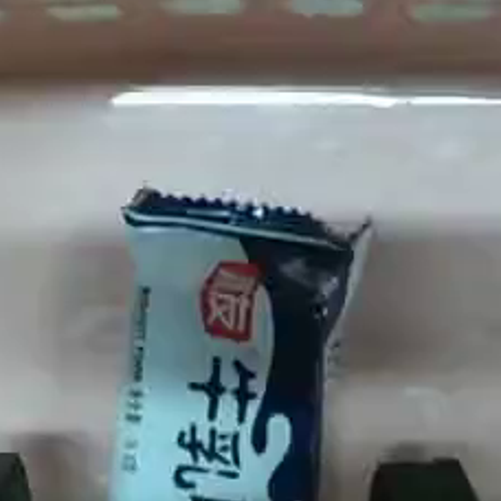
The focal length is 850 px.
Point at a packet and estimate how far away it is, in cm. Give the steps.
Location: (227, 425)
Edges: (117, 424), (322, 450)
Size in pixels = sqrt((322 - 117)**2 + (450 - 424)**2) = 207 px
Real size ~ 3.9 cm
Depth = focal length * real size / size in pixels = 850 * 3.9 / 207 = 16.0 cm
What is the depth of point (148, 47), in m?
0.17
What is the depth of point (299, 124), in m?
0.17
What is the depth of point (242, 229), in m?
0.16
